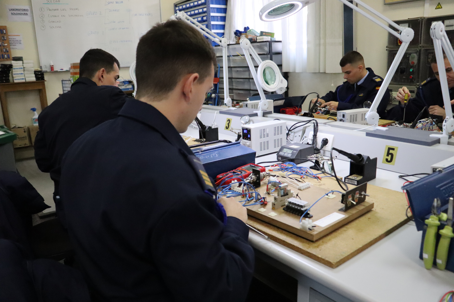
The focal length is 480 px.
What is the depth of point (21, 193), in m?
1.665
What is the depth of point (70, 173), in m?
1.146
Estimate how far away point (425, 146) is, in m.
1.708
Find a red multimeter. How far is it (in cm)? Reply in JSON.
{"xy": [236, 171], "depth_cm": 164.7}
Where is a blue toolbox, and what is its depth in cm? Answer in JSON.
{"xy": [223, 156], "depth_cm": 167.4}
